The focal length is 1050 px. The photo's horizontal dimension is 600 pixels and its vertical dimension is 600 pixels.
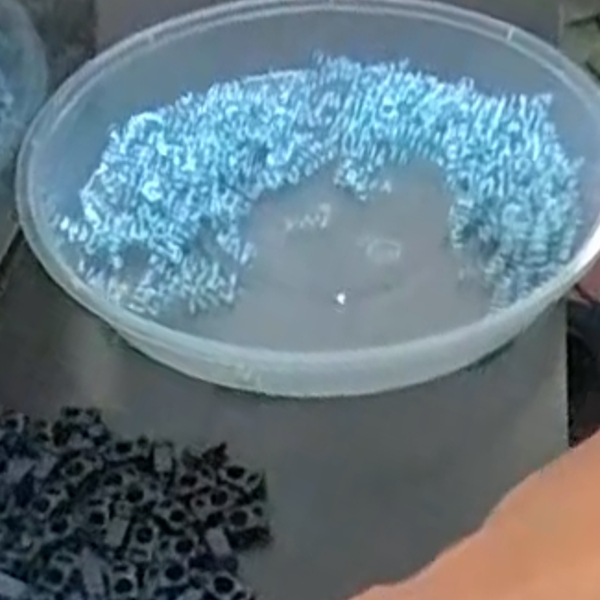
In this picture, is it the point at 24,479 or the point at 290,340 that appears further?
the point at 290,340

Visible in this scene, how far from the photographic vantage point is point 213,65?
1.667ft

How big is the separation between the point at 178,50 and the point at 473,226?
17.3 centimetres

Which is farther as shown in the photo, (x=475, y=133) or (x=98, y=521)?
(x=475, y=133)

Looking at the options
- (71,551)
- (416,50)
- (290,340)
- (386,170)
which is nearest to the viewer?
(71,551)

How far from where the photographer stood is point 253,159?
1.498ft

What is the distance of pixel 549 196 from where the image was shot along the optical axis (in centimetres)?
42.0

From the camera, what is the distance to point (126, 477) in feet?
1.119

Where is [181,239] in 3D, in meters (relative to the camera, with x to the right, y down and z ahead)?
(-0.048, -0.025, 0.427)

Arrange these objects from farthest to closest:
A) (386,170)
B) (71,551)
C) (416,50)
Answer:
(416,50)
(386,170)
(71,551)

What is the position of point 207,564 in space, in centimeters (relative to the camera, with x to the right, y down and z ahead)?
(-2.8, 8.0, 31.7)

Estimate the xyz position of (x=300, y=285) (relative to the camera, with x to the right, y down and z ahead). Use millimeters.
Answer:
(0, -6, 413)

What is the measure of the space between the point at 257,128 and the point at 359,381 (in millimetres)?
157

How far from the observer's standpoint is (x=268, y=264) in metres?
0.418

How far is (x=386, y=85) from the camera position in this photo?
494 millimetres

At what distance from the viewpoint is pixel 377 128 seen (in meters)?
0.469

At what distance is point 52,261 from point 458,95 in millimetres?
206

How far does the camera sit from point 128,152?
462 mm

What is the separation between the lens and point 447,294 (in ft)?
1.336

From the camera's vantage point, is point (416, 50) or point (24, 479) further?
point (416, 50)

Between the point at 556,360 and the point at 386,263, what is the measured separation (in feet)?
0.272

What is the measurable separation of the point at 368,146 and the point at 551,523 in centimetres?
27.4

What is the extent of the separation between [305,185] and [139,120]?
8.5 cm
